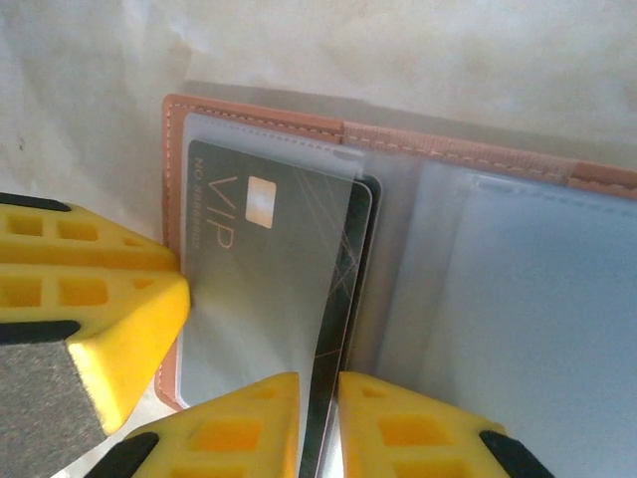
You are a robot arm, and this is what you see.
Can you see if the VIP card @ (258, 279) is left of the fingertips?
yes
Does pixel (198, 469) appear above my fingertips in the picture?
No.
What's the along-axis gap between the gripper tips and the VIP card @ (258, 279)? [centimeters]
The VIP card @ (258, 279) is 1.5cm ahead.
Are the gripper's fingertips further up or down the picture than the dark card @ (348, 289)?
In the picture, the gripper's fingertips appear further down.
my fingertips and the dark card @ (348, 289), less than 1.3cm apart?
no
